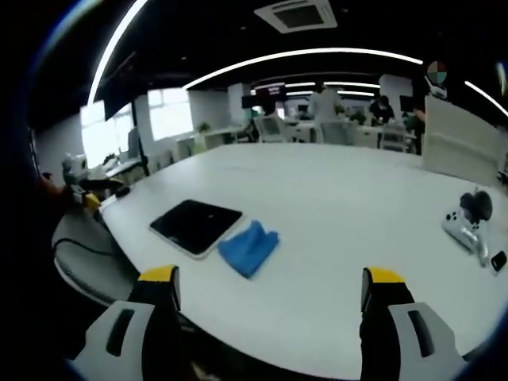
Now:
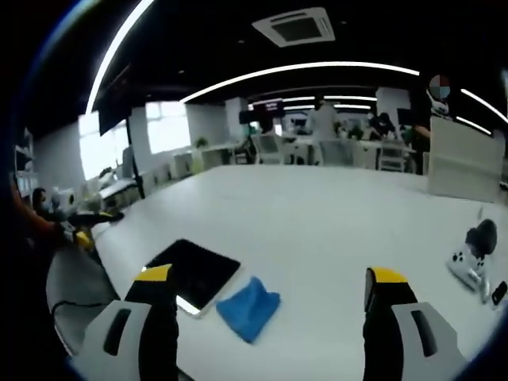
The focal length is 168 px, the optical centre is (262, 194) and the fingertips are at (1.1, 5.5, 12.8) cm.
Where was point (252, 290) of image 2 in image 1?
[252, 231]
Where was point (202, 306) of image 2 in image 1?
[204, 249]
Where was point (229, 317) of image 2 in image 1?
[229, 256]
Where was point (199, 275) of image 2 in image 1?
[203, 225]
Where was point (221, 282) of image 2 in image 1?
[222, 229]
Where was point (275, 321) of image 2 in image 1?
[272, 258]
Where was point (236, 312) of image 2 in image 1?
[236, 250]
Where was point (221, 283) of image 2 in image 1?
[223, 230]
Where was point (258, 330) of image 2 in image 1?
[255, 267]
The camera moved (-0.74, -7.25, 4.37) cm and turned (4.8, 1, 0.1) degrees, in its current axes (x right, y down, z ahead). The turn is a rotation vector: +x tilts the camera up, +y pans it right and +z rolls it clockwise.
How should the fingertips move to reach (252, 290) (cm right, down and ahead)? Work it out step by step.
Same point in image 1: (252, 231)
Lens distortion: too large to triangulate
Estimated depth: about 25.8 cm
Right of the camera: about -1.7 cm
Down from the camera: about 16.7 cm
Offset = (right, down, depth) - fingertips = (-1.7, 16.7, 25.8) - (1.1, 5.5, 12.8) = (-2.8, 11.2, 13.0) cm
Would the fingertips close on that exact spot? no
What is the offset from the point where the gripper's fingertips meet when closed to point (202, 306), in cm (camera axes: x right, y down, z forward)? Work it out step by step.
Same point in image 1: (204, 249)
Lens distortion: too large to triangulate
Estimated depth: about 23.6 cm
Right of the camera: about -10.7 cm
Down from the camera: about 20.0 cm
Offset = (right, down, depth) - fingertips = (-10.7, 20.0, 23.6) - (1.1, 5.5, 12.8) = (-11.8, 14.5, 10.8) cm
Would the fingertips close on that exact spot? no
